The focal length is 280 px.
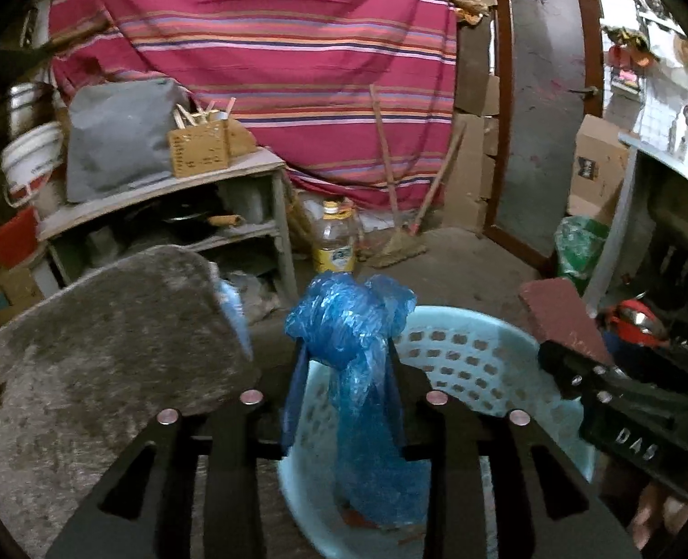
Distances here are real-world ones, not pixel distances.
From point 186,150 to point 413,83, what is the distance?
1068 mm

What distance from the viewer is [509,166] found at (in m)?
1.211

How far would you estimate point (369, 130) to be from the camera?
112.3 cm

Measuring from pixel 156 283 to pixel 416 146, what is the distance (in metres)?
1.326

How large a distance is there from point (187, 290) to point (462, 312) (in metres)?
0.316

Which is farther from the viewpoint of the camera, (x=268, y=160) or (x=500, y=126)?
(x=500, y=126)

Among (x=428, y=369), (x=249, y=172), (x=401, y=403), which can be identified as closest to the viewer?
(x=401, y=403)

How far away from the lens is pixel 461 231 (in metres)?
1.578

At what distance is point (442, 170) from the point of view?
1.376 m

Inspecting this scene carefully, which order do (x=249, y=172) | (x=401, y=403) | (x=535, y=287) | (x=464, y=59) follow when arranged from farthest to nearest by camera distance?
(x=464, y=59)
(x=249, y=172)
(x=535, y=287)
(x=401, y=403)

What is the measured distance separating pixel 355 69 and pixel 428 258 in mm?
948

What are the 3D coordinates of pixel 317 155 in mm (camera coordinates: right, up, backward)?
(-113, 522, -1092)

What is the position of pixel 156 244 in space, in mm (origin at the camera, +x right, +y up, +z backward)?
(-594, 109, -739)

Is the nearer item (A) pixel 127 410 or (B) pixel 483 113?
(A) pixel 127 410

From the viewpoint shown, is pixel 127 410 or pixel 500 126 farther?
pixel 500 126

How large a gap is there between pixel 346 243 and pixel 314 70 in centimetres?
72.7

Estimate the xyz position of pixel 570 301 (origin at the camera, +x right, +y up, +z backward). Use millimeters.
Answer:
(157, -15, -147)

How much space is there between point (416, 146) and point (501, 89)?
60.9 centimetres

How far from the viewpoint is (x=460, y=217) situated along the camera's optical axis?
1.552 m

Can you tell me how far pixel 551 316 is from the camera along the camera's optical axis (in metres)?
0.140

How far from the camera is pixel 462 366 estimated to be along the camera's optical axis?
28.1cm

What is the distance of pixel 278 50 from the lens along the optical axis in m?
0.777

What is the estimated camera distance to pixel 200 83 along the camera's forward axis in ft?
2.368
